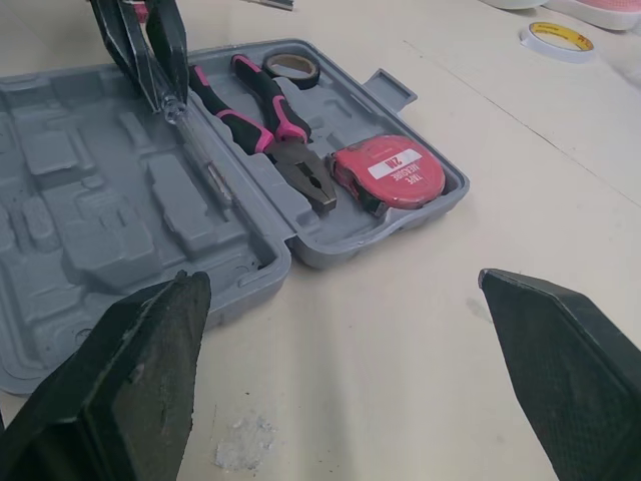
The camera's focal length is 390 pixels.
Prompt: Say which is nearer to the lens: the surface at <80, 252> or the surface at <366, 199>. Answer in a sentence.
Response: That would be the surface at <80, 252>.

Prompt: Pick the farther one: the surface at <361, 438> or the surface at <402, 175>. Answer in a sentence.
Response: It's the surface at <402, 175>.

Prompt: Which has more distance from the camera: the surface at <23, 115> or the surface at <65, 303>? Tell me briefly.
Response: The surface at <23, 115>, by depth.

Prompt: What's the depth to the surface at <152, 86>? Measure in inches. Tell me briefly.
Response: 8.9 inches or so.

